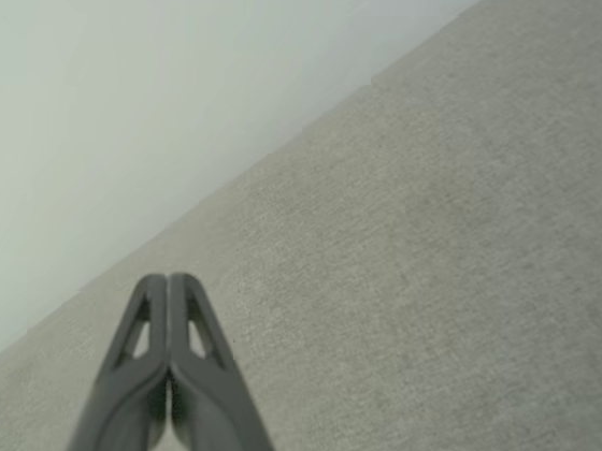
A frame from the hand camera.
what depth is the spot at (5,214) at 66.4 cm
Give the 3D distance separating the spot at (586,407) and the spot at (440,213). 11.9 cm
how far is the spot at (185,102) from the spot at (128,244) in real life 22.1 cm
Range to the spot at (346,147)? 39.6 cm
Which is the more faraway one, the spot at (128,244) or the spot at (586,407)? The spot at (128,244)
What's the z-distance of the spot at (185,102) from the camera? 62.9 cm
